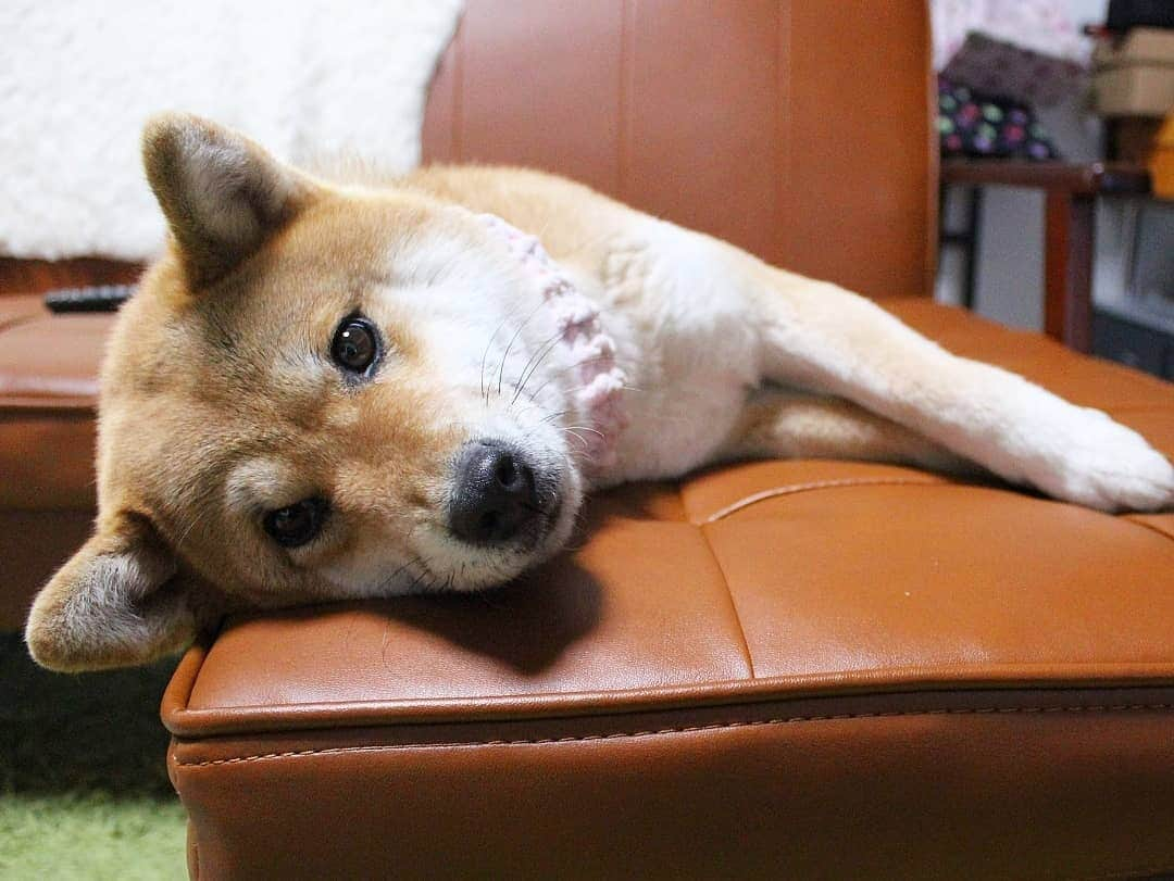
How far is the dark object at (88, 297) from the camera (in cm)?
56.6
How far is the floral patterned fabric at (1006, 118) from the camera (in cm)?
86.0
